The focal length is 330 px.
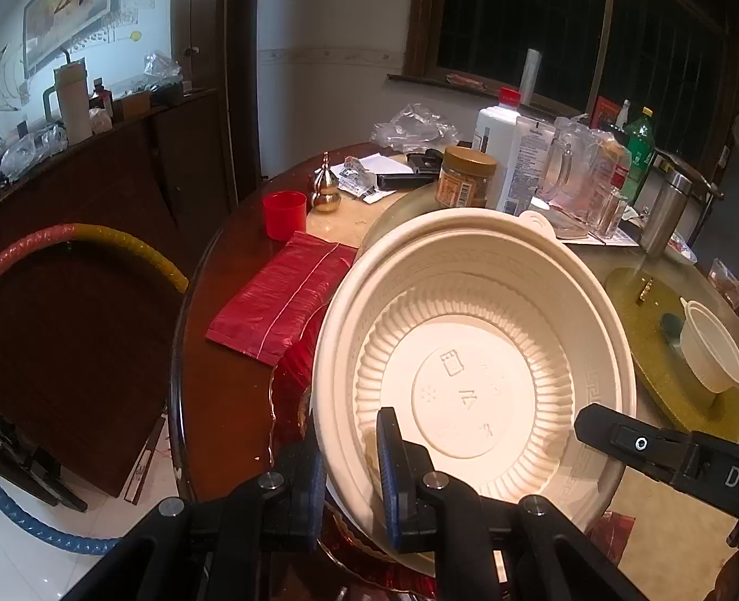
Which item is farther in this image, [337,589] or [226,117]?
[226,117]

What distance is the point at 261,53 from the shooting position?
130.0 centimetres

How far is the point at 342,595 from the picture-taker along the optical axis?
0.136m

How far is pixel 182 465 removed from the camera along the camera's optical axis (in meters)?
0.184

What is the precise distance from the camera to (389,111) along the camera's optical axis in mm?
1424

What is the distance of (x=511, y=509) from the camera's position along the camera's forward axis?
66 mm

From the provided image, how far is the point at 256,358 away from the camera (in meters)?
0.252

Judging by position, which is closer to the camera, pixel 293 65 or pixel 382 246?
pixel 382 246

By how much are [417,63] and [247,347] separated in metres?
1.542

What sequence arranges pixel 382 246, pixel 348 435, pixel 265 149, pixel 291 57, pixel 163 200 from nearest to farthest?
pixel 348 435
pixel 382 246
pixel 163 200
pixel 291 57
pixel 265 149

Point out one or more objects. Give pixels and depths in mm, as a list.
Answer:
- cream bowl [474, 365]: 150 mm

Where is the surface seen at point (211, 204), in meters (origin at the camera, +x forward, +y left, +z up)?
(1.273, 0.668, 0.424)

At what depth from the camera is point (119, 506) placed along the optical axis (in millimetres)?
658

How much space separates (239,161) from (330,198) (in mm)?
1310

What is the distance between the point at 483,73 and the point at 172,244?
5.138ft

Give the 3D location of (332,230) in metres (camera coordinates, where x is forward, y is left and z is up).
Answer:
(0.409, 0.045, 0.089)

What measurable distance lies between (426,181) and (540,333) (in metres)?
0.433

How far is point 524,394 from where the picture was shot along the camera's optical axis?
14.9 centimetres
